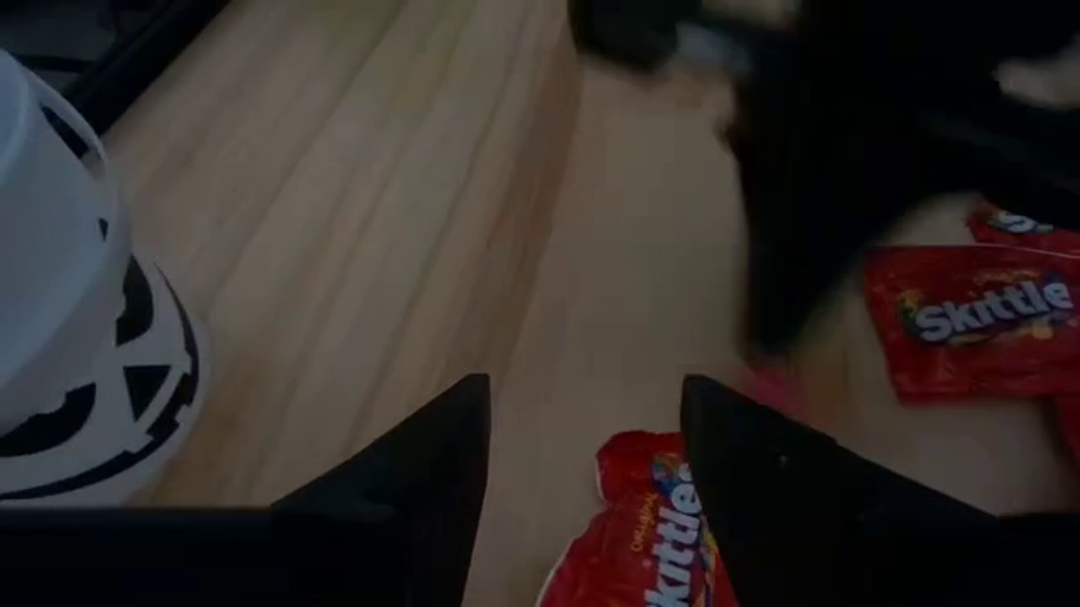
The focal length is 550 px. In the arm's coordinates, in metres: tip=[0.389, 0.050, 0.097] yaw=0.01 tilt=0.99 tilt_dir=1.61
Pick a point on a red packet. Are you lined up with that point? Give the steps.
Red packet: pixel (657, 523)
Going straight down, the gripper lands at: (589, 526)
Error right in the picture ≈ 0.021 m
Error up in the picture ≈ -0.001 m
Picture right, in the arm's axes = (cos(yaw), sin(yaw)) = (cos(0.01), sin(0.01)) = (1.000, 0.010)
Picture up, in the arm's axes = (-sin(yaw), cos(yaw)) = (-0.010, 1.000)
Move = error right × picture right + error up × picture up = 0.021 × (1.000, 0.010) + (-0.001) × (-0.010, 1.000) = (0.021, -0.001) m
Goal = tip + move = (0.389, 0.050) + (0.021, -0.001) = (0.410, 0.049) m
Distance to move = √(0.021² + (-0.001)²) = 0.021 m
Lined up (within 0.02 m)? 0.021 ≥ 0.02, so no
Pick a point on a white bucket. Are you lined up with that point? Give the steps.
White bucket: pixel (70, 338)
Going straight down, the gripper lands at: (589, 526)
Error right in the picture ≈ -0.146 m
Error up in the picture ≈ 0.035 m
Picture right, in the arm's axes = (cos(yaw), sin(yaw)) = (cos(0.01), sin(0.01)) = (1.000, 0.010)
Picture up, in the arm's axes = (-sin(yaw), cos(yaw)) = (-0.010, 1.000)
Move = error right × picture right + error up × picture up = -0.146 × (1.000, 0.010) + 0.035 × (-0.010, 1.000) = (-0.146, 0.034) m
Goal = tip + move = (0.389, 0.050) + (-0.146, 0.034) = (0.243, 0.084) m
Distance to move = √((-0.146)² + 0.034²) = 0.150 m
Lined up (within 0.02 m)? 0.150 ≥ 0.02, so no
